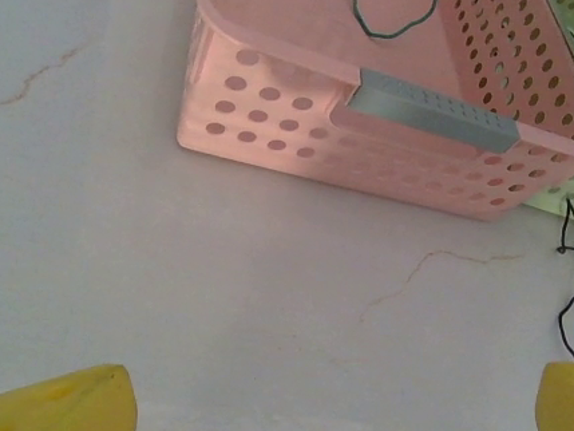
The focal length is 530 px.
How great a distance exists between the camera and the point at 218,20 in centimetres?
18.5

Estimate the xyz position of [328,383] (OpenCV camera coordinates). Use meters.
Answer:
(0.018, 0.070, 0.220)

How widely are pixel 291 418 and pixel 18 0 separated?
0.780 feet

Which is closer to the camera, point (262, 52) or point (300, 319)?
point (262, 52)

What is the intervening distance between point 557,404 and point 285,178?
0.644 feet

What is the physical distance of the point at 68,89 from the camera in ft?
0.822

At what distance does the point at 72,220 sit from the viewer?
0.218 meters

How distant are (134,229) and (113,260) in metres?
0.017

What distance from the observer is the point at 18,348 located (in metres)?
0.188

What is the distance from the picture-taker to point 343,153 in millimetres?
249

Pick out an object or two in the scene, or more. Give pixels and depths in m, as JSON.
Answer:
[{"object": "pink basket", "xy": [340, 161], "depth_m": 0.255}]

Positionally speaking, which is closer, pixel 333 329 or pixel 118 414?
pixel 118 414

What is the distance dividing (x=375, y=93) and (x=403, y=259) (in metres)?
0.102

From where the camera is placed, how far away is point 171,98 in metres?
0.271

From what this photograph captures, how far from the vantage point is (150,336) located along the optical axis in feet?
0.673

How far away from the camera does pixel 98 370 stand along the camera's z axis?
91 mm

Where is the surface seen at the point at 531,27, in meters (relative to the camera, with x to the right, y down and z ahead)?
(0.154, -0.119, 0.315)

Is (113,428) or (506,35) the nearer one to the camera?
(113,428)
